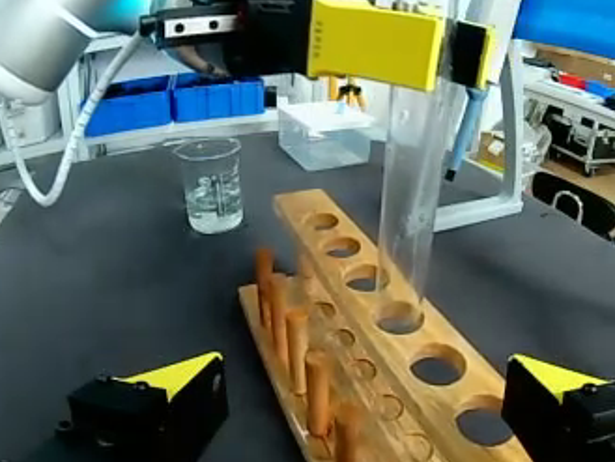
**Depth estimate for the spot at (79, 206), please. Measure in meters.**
0.459 m

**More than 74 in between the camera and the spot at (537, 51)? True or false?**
true

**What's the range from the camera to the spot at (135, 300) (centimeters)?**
30.5 cm

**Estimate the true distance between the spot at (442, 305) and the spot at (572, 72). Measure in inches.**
127.5 in

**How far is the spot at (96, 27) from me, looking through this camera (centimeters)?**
24.0 cm

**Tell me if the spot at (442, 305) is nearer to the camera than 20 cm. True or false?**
false

